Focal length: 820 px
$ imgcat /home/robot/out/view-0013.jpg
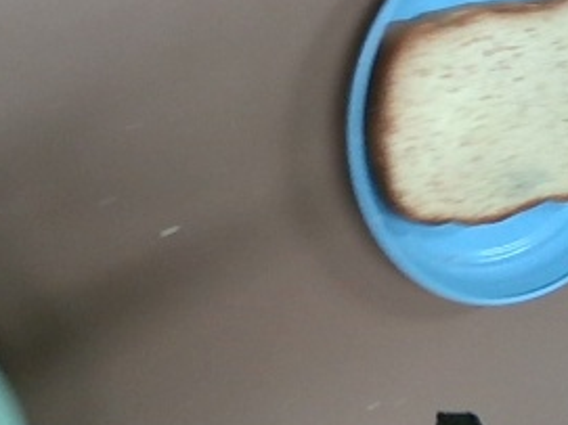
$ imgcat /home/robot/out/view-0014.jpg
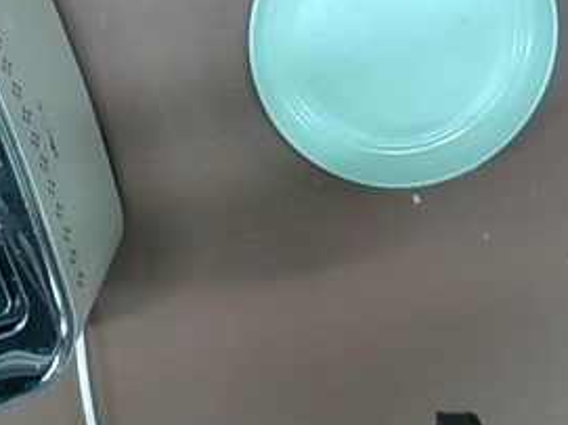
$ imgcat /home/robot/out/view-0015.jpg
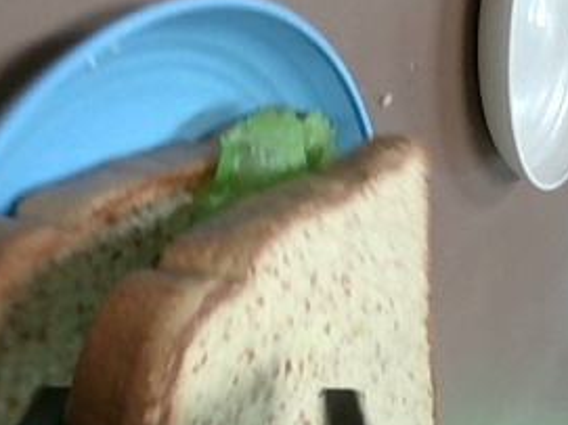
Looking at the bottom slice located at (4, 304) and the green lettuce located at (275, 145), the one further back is the green lettuce.
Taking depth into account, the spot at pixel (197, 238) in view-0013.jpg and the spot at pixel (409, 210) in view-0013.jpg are 4.1 in apart.
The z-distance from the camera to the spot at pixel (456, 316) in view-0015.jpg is 18.5 in.
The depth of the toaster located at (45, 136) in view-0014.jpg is 16.4 in.
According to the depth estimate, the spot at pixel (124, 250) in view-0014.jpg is 23.0 in from the camera.
